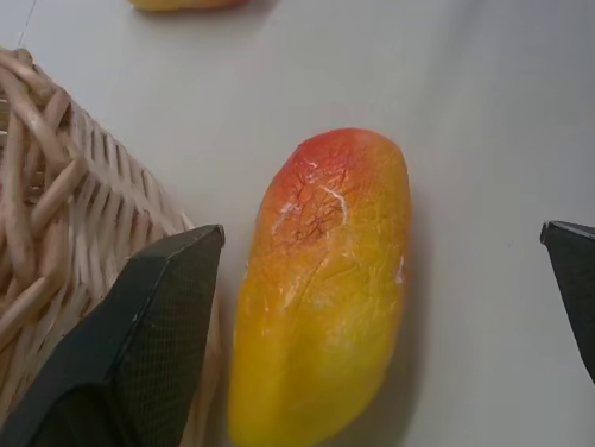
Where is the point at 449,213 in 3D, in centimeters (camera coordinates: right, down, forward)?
(6.4, -0.4, 19.4)

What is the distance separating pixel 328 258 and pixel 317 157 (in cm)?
4.1

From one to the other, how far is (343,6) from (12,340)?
0.256 m

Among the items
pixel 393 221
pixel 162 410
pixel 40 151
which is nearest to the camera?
pixel 162 410

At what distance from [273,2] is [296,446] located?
0.868 ft

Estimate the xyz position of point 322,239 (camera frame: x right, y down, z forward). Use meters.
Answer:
(0.008, 0.005, 0.146)

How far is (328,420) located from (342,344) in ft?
0.078

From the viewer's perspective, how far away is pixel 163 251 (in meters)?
0.082

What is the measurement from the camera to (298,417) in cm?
13.6

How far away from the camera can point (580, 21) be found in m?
0.227

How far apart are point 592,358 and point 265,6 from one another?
0.934 ft

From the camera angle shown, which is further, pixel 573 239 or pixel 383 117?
pixel 383 117

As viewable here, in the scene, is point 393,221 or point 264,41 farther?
point 264,41

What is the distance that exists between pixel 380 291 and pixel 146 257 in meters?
0.079

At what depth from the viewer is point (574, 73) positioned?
21.2 cm

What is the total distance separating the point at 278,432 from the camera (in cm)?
13.6

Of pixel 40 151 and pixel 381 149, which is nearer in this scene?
pixel 40 151

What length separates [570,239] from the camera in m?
0.089

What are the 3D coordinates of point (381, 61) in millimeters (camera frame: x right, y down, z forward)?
(46, -89, 250)

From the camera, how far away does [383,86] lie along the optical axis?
0.240 meters

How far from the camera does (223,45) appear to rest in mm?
290

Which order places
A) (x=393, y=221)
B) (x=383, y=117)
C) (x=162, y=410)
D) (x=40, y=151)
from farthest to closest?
(x=383, y=117), (x=393, y=221), (x=40, y=151), (x=162, y=410)

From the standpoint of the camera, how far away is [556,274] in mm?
95
